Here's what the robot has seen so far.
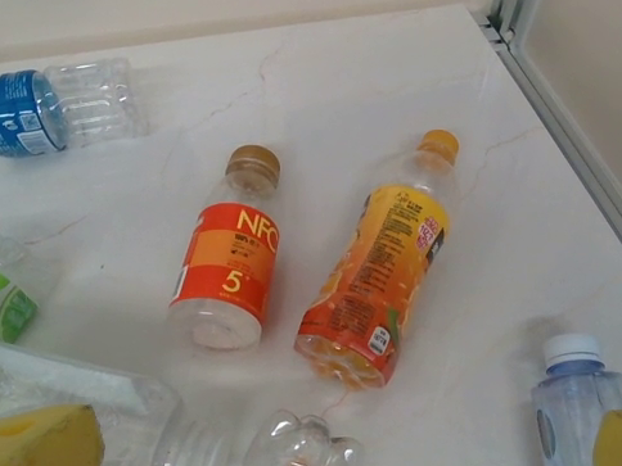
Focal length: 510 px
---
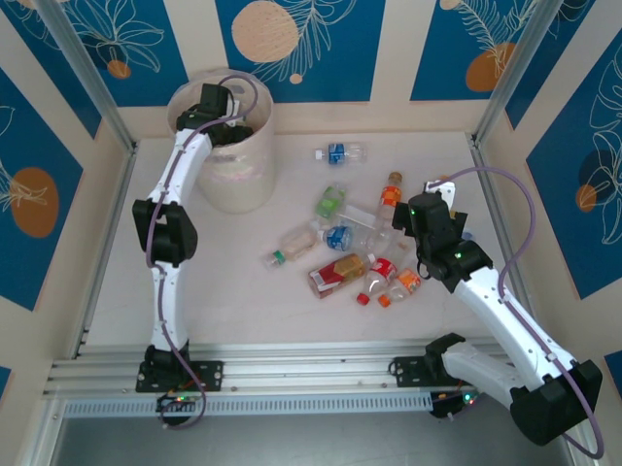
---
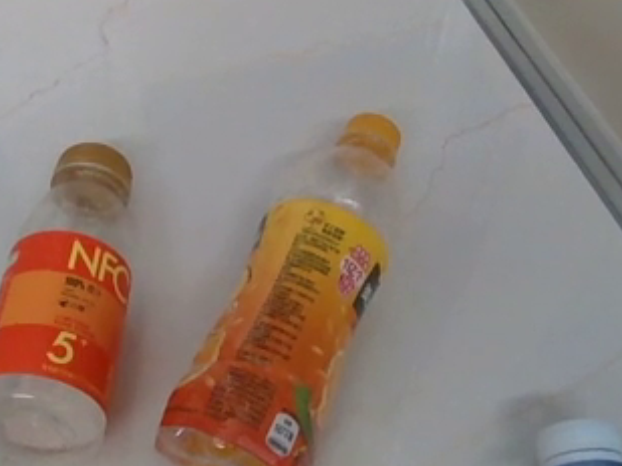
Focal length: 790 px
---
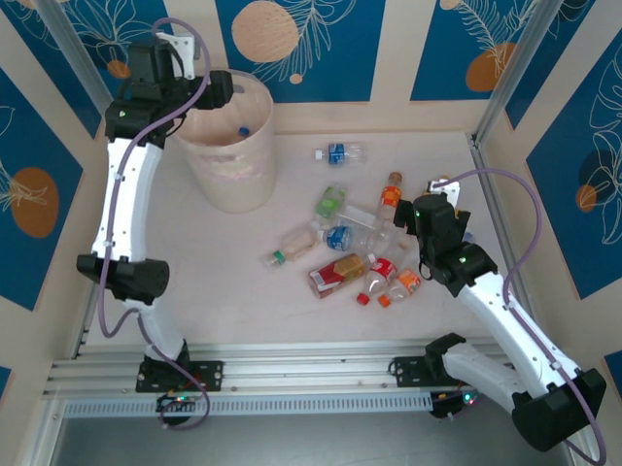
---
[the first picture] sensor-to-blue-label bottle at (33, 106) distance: 0.401m
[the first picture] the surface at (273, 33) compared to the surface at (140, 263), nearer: the surface at (140, 263)
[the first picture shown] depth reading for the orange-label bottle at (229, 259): 0.311m
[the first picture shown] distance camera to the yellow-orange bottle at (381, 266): 0.307m
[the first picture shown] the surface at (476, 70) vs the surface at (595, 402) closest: the surface at (595, 402)
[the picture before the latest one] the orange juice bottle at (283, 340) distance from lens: 0.317m
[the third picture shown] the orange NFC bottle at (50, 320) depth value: 0.309m
